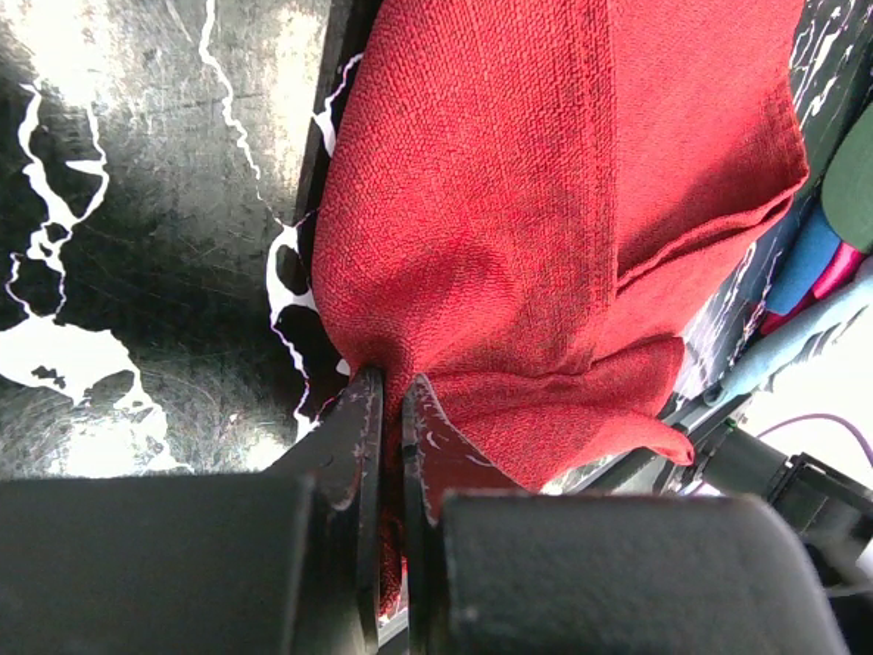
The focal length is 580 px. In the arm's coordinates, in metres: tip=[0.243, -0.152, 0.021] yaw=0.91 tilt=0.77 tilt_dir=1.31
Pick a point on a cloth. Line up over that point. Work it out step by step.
Cloth: pixel (816, 246)
Spot straight below the gripper: (363, 356)
Gap right in the image ≈ 0.422 m
Gap up in the image ≈ -0.101 m (measured parallel to the ground, though from here the point appears above the landing spot)
Image right, in the arm's axes = (cos(yaw), sin(yaw)) = (cos(0.91), sin(0.91)) = (0.614, 0.790)
Image up, in the arm's axes = (-sin(yaw), cos(yaw)) = (-0.790, 0.614)
Move = gap right × image right + gap up × image up = 0.422 × (0.614, 0.790) + (-0.101) × (-0.790, 0.614) = (0.339, 0.271) m
Target = tip + move = (0.243, -0.152) + (0.339, 0.271) = (0.582, 0.119) m
Distance to move = √(0.339² + 0.271²) = 0.434 m
Lined up before moving (within 0.02 m)? 0.434 ≥ 0.02, so no
